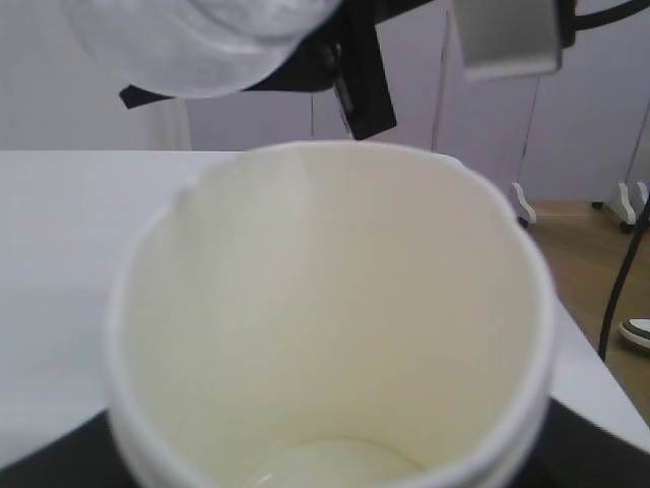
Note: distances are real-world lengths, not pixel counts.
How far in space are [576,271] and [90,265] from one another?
1576 millimetres

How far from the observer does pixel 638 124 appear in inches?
69.60

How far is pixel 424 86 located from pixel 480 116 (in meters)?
0.234

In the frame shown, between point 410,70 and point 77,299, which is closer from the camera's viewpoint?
point 77,299

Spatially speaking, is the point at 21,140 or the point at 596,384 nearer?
the point at 596,384

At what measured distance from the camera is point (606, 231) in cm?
180.7

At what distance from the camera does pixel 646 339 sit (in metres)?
1.259

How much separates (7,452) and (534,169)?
1870mm

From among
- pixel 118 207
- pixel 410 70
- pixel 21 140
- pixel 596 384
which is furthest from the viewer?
pixel 410 70

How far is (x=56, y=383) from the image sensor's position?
0.735 feet

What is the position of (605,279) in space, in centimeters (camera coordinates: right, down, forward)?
(86.0, 15.9, 154.5)

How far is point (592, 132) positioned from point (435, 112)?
58.9cm

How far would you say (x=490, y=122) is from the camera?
170.2cm

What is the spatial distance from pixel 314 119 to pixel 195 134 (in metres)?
0.365

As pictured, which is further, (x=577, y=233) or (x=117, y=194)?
(x=577, y=233)

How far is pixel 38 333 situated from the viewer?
0.833 feet

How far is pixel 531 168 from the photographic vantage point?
5.943 ft

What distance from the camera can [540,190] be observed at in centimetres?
186.6

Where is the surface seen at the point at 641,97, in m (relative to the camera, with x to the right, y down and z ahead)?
(1.076, -0.443, 1.715)

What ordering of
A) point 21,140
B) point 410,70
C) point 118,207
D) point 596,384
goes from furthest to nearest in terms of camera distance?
point 410,70 > point 21,140 > point 118,207 > point 596,384

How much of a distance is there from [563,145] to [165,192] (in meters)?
1.701

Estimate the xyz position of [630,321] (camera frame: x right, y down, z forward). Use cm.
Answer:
(79.2, 24.5, 130.9)

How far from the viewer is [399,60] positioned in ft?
5.122
